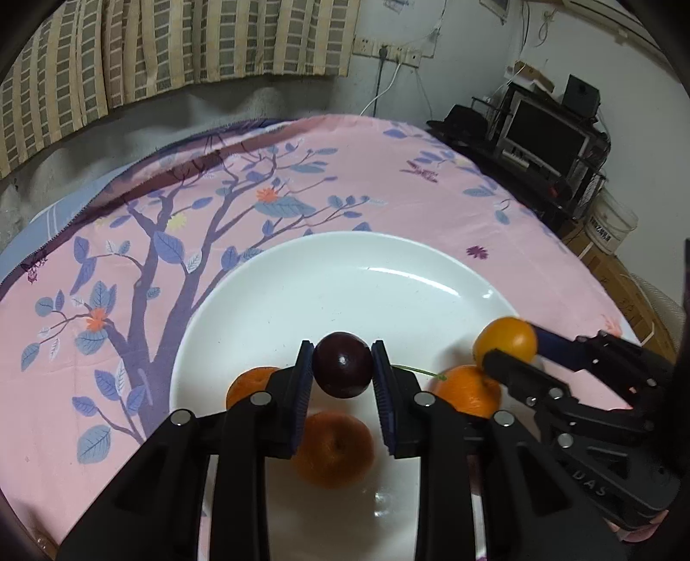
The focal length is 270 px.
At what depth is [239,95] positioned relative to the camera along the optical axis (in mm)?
668

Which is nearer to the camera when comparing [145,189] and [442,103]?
[145,189]

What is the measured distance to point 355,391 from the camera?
0.106 meters

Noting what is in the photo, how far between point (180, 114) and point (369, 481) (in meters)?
0.978

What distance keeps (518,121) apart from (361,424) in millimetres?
1567

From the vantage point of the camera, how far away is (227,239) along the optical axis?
0.240 metres

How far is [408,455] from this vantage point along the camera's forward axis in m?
0.065

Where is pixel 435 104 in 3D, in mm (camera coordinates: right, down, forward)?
(448, -858, 998)

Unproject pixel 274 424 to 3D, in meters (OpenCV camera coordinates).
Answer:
(-0.020, 0.042, 0.069)

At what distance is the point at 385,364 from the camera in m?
0.099

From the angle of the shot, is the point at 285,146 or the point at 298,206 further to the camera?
the point at 285,146

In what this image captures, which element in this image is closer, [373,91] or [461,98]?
[373,91]

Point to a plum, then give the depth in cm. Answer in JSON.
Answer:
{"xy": [342, 365], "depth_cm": 10.2}

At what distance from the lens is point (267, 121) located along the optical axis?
0.355 m

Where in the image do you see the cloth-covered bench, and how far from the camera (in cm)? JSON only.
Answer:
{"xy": [388, 172], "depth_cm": 38.1}

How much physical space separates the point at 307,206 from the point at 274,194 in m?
0.043

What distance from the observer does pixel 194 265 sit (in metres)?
0.216

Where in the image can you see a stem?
(420, 371)

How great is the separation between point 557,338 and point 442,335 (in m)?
0.094

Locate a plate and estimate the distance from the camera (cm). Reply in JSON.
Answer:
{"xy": [327, 276], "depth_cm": 21.0}

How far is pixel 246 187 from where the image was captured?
293 mm
